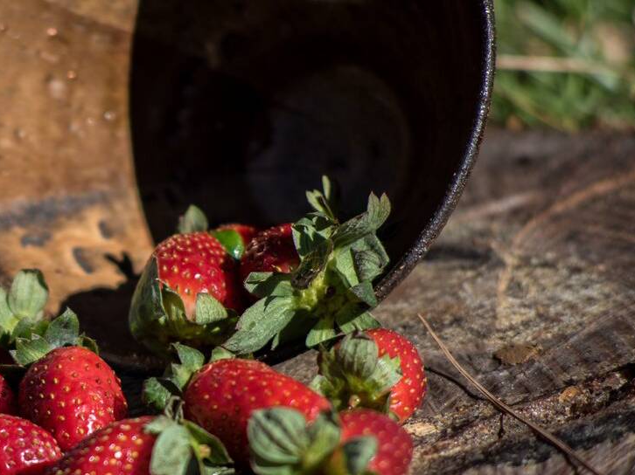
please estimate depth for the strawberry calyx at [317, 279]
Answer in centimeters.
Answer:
41.3 cm
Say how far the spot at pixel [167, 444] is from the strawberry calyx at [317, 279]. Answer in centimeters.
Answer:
6.7 cm
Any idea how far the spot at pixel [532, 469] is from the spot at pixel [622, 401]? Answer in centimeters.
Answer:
3.6 cm
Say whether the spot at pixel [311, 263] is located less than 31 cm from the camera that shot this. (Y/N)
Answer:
N
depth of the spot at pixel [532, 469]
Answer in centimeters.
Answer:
37.6 cm
